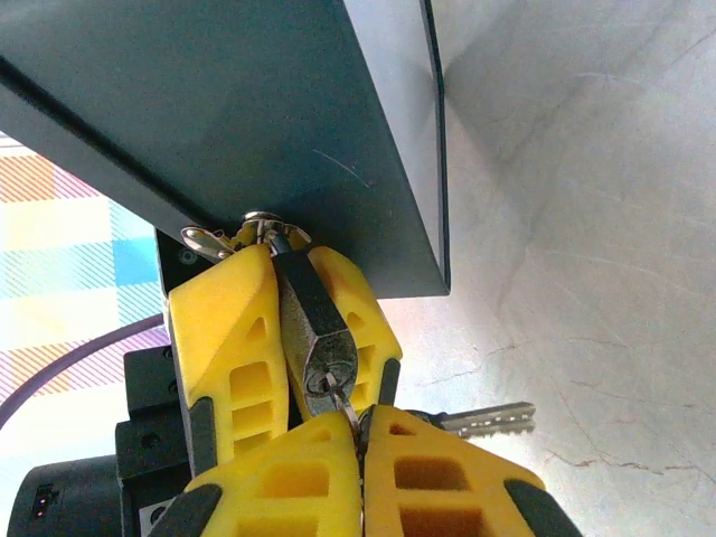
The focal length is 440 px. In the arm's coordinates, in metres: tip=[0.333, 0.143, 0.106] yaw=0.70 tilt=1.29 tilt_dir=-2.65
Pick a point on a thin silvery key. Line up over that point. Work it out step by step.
Thin silvery key: pixel (338, 394)
Spot straight below the gripper: (701, 370)
Error right in the image ≈ -0.011 m
Error up in the image ≈ 0.004 m
Image right, in the arm's axes = (cos(yaw), sin(yaw)) = (cos(0.70), sin(0.70)) = (0.765, 0.644)
Image up, in the arm's axes = (-sin(yaw), cos(yaw)) = (-0.644, 0.765)
Move = error right × image right + error up × image up = -0.011 × (0.765, 0.644) + 0.004 × (-0.644, 0.765) = (-0.011, -0.004) m
Target = tip + move = (0.333, 0.143) + (-0.011, -0.004) = (0.322, 0.139) m
Length of the move = √((-0.011)² + (-0.004)²) = 0.012 m
Lined up before moving (within 0.02 m)? 0.012 < 0.02, so yes
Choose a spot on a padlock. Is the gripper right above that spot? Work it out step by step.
Padlock: pixel (316, 324)
Spot straight below the gripper: (701, 370)
Error right in the image ≈ -0.007 m
Error up in the image ≈ 0.024 m
Image right, in the arm's axes = (cos(yaw), sin(yaw)) = (cos(0.70), sin(0.70)) = (0.765, 0.644)
Image up, in the arm's axes = (-sin(yaw), cos(yaw)) = (-0.644, 0.765)
Move = error right × image right + error up × image up = -0.007 × (0.765, 0.644) + 0.024 × (-0.644, 0.765) = (-0.021, 0.014) m
Target = tip + move = (0.333, 0.143) + (-0.021, 0.014) = (0.312, 0.157) m
Length of the move = √((-0.021)² + 0.014²) = 0.025 m
Lined up (within 0.02 m)? 0.025 ≥ 0.02, so no
